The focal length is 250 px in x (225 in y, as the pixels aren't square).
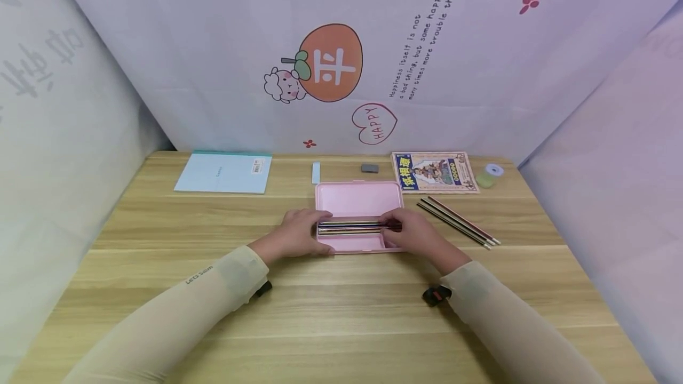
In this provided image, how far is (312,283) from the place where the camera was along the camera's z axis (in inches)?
18.92

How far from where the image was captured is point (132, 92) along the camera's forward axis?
53.5 centimetres

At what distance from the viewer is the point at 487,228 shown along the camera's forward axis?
1.904 feet

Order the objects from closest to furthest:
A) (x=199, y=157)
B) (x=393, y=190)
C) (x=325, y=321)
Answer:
(x=325, y=321) → (x=393, y=190) → (x=199, y=157)

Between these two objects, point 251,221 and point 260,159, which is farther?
point 260,159

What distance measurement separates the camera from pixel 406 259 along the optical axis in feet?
1.699

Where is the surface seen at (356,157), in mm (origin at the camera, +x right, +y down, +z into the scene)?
(63, -109, 724)

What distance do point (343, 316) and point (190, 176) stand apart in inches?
19.47

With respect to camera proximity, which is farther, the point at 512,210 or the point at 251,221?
the point at 512,210

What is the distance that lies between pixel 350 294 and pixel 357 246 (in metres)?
0.100

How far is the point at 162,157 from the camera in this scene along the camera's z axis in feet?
2.178

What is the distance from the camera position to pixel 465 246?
54.6cm

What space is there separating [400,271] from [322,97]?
0.434 metres

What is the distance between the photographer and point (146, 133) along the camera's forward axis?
0.635m

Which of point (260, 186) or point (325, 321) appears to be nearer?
point (325, 321)

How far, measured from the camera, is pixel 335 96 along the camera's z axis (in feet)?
1.802

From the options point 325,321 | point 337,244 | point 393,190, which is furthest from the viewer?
point 393,190

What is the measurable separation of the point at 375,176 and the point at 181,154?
513mm

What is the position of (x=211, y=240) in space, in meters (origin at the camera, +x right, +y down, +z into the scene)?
(-0.249, 0.110, 0.510)

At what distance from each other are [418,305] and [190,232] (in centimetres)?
47.8

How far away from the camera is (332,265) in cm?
50.7

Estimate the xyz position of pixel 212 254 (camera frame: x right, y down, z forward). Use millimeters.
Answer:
(-232, 134, 482)

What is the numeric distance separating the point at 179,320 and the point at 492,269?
0.560 m
